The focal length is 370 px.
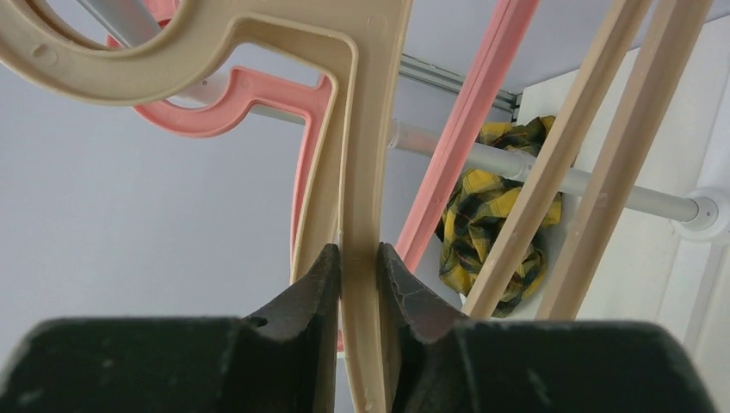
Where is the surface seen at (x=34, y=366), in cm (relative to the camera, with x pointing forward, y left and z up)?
(3.3, 2.9, -1.4)

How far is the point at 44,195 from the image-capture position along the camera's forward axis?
60.3 centimetres

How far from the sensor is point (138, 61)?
0.12 m

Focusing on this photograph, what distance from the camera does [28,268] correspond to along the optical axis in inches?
23.75

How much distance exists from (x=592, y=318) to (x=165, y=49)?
574 mm

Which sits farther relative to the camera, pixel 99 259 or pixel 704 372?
pixel 99 259

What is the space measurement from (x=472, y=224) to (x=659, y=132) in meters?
0.27

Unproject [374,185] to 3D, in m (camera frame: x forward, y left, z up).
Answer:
(0.133, -0.004, 0.008)

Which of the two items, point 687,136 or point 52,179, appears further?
point 52,179

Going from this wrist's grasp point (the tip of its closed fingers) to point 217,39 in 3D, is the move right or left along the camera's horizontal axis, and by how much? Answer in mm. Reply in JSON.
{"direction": "left", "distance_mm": 45}

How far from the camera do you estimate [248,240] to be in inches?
27.41

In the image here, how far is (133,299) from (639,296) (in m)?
0.77

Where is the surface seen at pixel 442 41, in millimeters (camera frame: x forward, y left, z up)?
(650, -138, 292)

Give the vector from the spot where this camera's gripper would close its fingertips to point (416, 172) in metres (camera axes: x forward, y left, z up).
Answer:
(0.634, -0.113, 0.091)

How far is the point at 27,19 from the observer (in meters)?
0.11

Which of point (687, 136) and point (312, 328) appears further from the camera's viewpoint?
point (687, 136)

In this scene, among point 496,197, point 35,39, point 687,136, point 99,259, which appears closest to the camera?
point 35,39

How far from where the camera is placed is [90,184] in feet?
2.04

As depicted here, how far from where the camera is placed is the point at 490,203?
1.922 feet

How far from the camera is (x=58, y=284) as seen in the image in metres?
0.62

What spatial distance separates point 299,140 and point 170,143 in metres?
0.22

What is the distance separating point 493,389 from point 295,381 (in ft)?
0.12

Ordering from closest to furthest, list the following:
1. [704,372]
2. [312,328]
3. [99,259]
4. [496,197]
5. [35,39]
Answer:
1. [312,328]
2. [35,39]
3. [704,372]
4. [496,197]
5. [99,259]

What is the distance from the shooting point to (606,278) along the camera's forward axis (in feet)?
1.62

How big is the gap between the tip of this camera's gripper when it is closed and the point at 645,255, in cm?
46.3

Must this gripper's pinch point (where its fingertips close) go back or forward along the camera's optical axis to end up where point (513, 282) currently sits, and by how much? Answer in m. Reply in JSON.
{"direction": "forward", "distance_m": 0.414}

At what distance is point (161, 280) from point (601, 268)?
2.308ft
